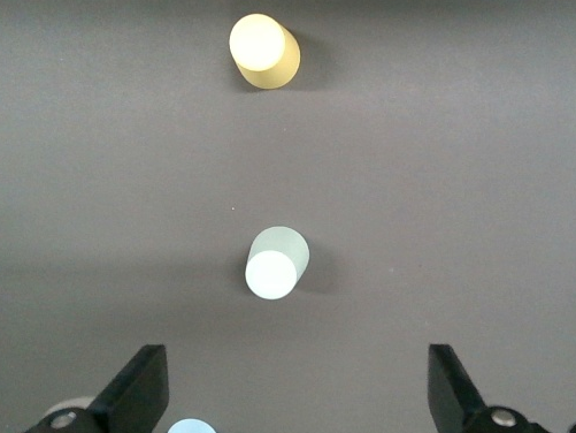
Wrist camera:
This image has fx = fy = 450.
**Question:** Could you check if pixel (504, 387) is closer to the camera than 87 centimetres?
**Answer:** yes

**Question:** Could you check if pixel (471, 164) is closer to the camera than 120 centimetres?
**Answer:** yes

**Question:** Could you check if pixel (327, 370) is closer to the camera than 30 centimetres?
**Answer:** no

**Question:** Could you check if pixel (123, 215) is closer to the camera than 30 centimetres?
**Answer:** no

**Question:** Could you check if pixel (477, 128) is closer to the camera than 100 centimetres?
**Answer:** yes

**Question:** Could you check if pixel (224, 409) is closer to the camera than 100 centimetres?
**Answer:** yes

